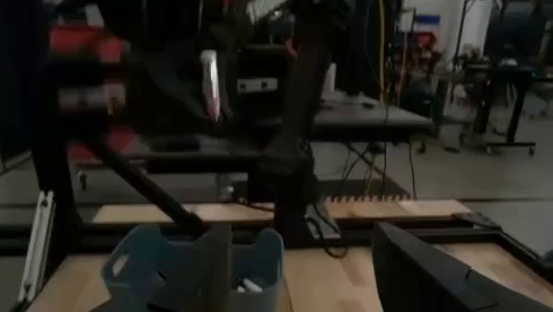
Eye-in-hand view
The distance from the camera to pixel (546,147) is 4.29 meters.
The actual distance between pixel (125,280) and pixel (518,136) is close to 4.97 meters.
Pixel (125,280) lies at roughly 0.44 meters from the camera.
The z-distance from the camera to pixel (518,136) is 4.40 meters.
